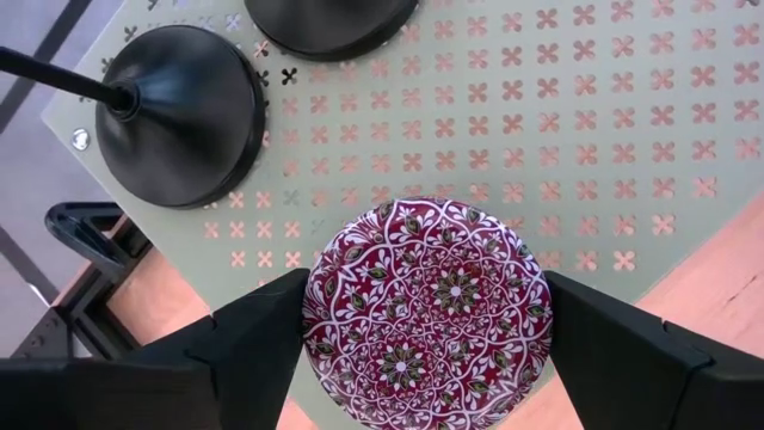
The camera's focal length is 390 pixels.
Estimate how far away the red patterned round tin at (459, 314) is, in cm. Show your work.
Physical size ≈ 6.0 cm
Opposite edges: (302, 314), (552, 314)
Size in the image = 552 - 302 = 250 px
Depth = focal length · physical size / size in the image = 390 · 6.0 / 250 = 9.4 cm
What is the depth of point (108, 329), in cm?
30.3
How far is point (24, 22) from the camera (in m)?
1.309
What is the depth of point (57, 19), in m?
1.285
